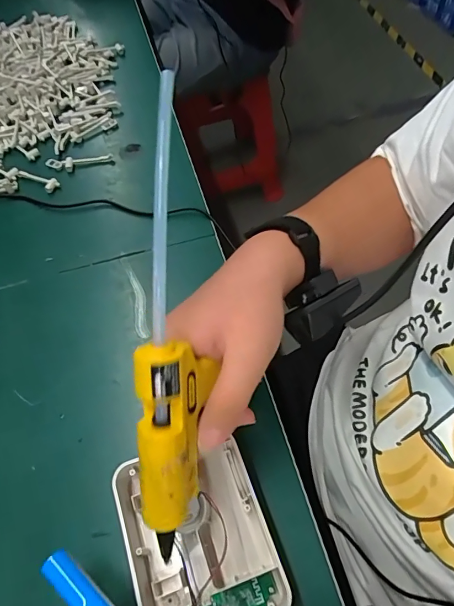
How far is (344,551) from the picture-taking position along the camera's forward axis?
41.9 centimetres

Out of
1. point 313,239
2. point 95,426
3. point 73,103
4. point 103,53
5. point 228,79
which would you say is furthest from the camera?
point 228,79

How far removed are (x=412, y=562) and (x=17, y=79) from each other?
0.801 meters

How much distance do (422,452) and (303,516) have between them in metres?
0.108

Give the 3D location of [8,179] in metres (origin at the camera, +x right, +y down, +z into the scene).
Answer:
(-0.293, -0.165, 0.546)

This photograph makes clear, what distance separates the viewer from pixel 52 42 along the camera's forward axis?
0.720 m

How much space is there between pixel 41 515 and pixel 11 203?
0.380 metres

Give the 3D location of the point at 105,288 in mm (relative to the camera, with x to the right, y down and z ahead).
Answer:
(-135, -16, 457)

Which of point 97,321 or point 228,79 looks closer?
point 97,321

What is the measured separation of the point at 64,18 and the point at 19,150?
1.211 feet

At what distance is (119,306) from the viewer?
1.459 feet

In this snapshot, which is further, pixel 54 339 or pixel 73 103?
pixel 73 103

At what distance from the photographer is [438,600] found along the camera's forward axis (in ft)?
1.070

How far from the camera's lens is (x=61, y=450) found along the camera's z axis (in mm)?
371

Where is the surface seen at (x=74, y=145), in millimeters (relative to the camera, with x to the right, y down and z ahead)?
(-220, -226, 590)

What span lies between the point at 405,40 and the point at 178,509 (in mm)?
2414

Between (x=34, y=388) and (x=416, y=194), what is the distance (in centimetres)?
39.7

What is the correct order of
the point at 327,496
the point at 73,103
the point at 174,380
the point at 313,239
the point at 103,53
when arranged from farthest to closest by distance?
the point at 103,53
the point at 73,103
the point at 327,496
the point at 313,239
the point at 174,380

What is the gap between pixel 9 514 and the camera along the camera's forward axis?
13.70 inches

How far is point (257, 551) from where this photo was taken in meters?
0.318

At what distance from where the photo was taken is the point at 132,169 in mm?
565

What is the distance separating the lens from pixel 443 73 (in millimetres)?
1894

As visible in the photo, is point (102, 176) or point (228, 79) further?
point (228, 79)
